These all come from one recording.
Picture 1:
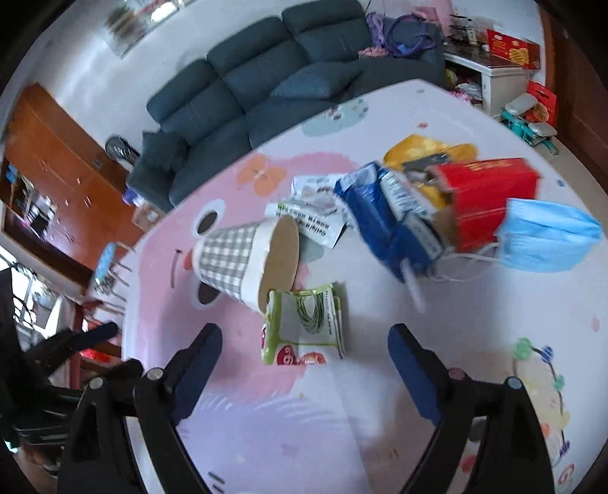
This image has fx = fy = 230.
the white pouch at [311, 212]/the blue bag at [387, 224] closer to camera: the blue bag
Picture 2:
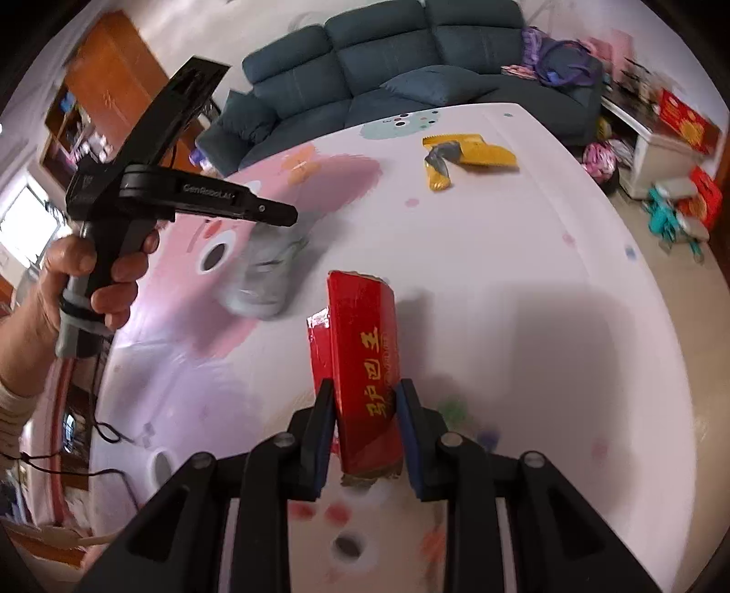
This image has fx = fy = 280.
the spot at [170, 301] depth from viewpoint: 28.7 cm
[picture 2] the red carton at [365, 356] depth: 11.2 cm
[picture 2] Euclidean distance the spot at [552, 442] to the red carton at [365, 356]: 11.0 cm
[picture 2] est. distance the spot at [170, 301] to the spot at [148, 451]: 18.4 cm
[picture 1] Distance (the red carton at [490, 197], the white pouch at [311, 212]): 14.9 cm
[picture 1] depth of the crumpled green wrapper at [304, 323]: 16.0 cm
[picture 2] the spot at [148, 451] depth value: 18.9 cm
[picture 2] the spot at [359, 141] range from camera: 32.2 cm
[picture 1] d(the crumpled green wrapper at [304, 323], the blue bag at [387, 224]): 8.9 cm
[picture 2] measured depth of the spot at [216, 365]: 20.9 cm
